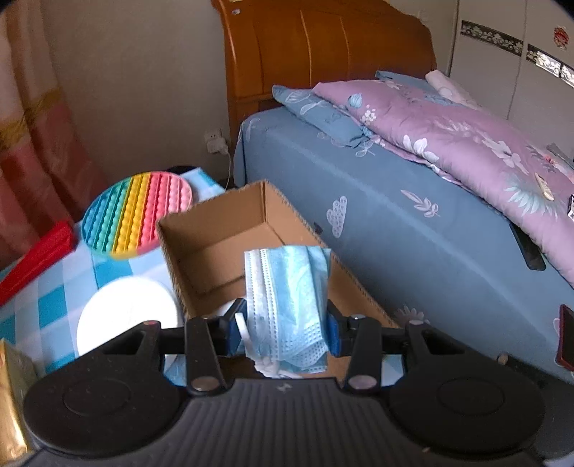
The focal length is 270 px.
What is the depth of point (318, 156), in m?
0.744
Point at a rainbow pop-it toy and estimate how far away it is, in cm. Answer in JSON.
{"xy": [118, 224], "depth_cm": 34.6}
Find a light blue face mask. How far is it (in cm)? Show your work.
Position in the image: (283, 334)
Edges: (247, 310), (326, 312)
Size in the image = √((326 - 247)² + (312 - 310)²) = 79 px
Actual size ≈ 3.9 cm
Distance = focal length × actual size / size in the image = 270 × 3.9 / 79 = 13.3 cm
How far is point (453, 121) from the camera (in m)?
0.709
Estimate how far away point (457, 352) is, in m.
0.070
